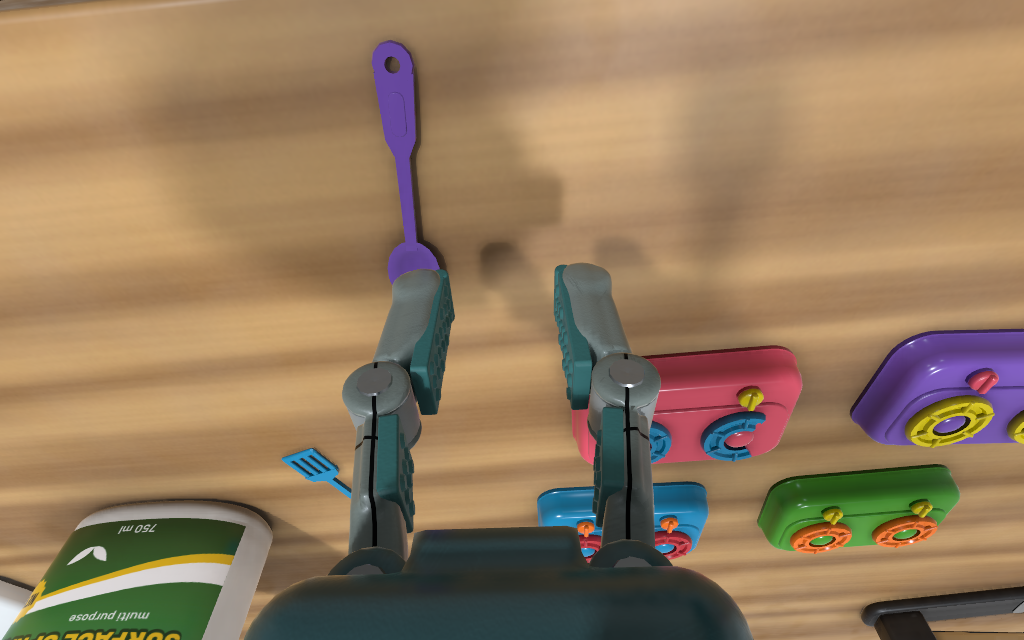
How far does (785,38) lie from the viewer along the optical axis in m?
0.13

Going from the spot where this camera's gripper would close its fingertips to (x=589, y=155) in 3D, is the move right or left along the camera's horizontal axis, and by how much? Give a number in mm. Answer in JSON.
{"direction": "right", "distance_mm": 25}

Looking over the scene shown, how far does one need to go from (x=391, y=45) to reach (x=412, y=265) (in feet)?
0.22

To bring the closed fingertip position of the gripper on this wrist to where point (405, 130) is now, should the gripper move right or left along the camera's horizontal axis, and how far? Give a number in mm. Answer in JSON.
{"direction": "left", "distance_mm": 27}

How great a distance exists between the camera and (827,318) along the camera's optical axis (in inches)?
7.64

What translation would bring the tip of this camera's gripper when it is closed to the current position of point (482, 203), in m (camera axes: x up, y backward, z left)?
(0.037, -0.039, 0.007)

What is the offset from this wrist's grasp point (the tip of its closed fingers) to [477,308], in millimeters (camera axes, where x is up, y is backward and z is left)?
(4, -67, 11)

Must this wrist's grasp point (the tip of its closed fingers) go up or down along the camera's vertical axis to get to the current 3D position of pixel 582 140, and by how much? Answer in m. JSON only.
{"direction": "up", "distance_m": 0.052}

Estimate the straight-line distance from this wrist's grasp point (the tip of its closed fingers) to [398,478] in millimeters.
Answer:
50

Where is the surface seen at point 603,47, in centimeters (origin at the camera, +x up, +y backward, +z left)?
(7.1, -13.0, -2.4)

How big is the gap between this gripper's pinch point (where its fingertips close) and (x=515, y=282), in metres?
0.06

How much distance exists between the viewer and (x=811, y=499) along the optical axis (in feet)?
0.86

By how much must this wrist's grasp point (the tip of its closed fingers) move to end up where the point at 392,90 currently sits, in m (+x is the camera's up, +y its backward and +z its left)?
(0.061, -0.013, 0.030)

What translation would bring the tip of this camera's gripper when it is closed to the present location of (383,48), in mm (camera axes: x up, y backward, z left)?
(68, -7, 30)

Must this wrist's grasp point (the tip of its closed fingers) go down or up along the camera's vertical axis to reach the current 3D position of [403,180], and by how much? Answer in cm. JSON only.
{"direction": "up", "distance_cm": 4.1}

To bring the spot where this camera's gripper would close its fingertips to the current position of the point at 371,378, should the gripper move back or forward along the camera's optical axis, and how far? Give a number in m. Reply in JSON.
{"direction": "back", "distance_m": 0.025}

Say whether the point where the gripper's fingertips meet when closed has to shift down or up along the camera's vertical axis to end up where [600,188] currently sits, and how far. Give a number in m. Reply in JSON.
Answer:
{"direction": "up", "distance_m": 0.041}

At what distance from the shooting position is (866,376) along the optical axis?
0.711 feet
